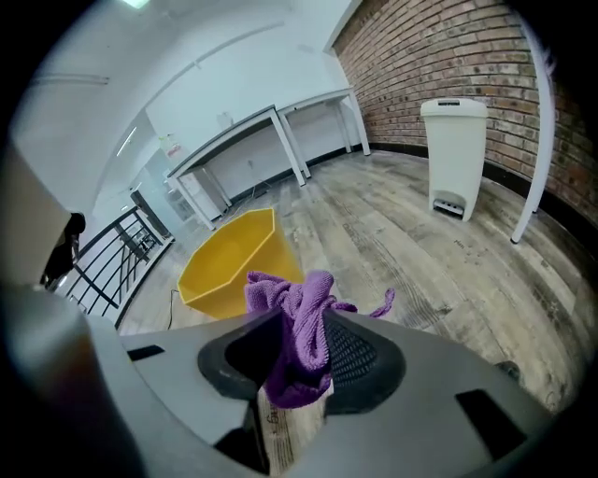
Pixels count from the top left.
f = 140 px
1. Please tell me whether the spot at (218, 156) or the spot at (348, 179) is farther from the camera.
the spot at (218, 156)
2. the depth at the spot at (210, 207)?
1.71 metres
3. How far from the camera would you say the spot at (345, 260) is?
0.47 metres
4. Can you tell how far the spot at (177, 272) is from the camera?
1.04 metres
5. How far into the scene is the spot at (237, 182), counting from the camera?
1.88 metres
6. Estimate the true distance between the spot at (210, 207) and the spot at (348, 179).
1.77 metres
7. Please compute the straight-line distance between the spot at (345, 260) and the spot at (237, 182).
2.01 metres
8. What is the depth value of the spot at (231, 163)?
1.69 metres
